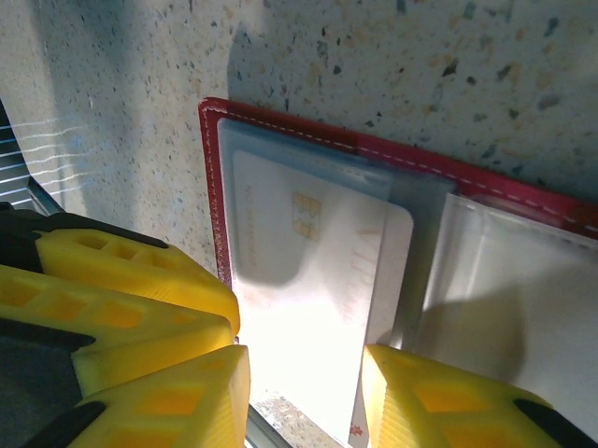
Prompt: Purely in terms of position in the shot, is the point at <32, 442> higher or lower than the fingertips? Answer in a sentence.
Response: The point at <32, 442> is lower in the shot.

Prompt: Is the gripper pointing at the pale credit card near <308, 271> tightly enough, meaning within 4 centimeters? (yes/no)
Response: Yes

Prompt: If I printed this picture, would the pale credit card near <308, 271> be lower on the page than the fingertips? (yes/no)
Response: No.

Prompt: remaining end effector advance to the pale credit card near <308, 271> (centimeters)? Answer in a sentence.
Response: Depth-wise, along the approach, the pale credit card near <308, 271> lies in front of the fingers by 1.3 centimeters.

